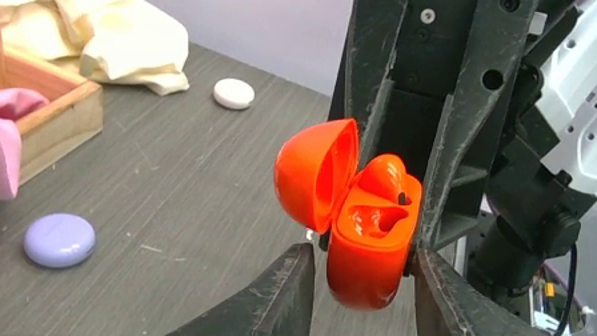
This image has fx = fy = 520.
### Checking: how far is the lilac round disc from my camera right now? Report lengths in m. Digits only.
0.396

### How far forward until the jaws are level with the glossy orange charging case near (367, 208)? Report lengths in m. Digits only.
0.008

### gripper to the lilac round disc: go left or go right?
left

